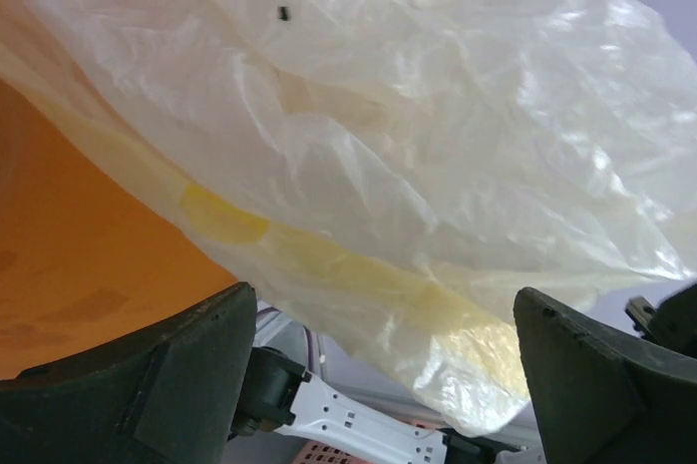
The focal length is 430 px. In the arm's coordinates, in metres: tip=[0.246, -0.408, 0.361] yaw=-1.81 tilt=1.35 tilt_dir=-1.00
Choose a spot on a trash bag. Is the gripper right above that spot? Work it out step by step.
Trash bag: pixel (416, 155)
Going straight down, the gripper lands at: (333, 291)
Gap right in the image ≈ -0.004 m
Gap up in the image ≈ 0.046 m
Image right, in the arm's axes = (cos(yaw), sin(yaw)) = (cos(-1.81), sin(-1.81)) = (-0.237, -0.972)
Image up, in the arm's axes = (-sin(yaw), cos(yaw)) = (0.972, -0.237)
Move = gap right × image right + gap up × image up = -0.004 × (-0.237, -0.972) + 0.046 × (0.972, -0.237) = (0.046, -0.007) m
Target = tip + move = (0.246, -0.408) + (0.046, -0.007) = (0.292, -0.415) m
Distance to move = √(0.046² + (-0.007)²) = 0.047 m
Lined up (within 0.02 m)? 0.047 ≥ 0.02, so no
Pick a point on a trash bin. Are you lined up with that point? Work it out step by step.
Trash bin: pixel (85, 270)
Going straight down, the gripper lands at: (333, 291)
Gap right in the image ≈ 0.052 m (as if seen from straight overhead; perspective puts the point's pixel left of the landing spot)
Gap up in the image ≈ -0.010 m (as if seen from straight overhead; perspective puts the point's pixel above the landing spot)
Image right, in the arm's axes = (cos(yaw), sin(yaw)) = (cos(-1.81), sin(-1.81)) = (-0.237, -0.972)
Image up, in the arm's axes = (-sin(yaw), cos(yaw)) = (0.972, -0.237)
Move = gap right × image right + gap up × image up = 0.052 × (-0.237, -0.972) + (-0.010) × (0.972, -0.237) = (-0.022, -0.048) m
Target = tip + move = (0.246, -0.408) + (-0.022, -0.048) = (0.224, -0.456) m
Distance to move = √((-0.022)² + (-0.048)²) = 0.053 m
Lined up (within 0.02 m)? 0.053 ≥ 0.02, so no
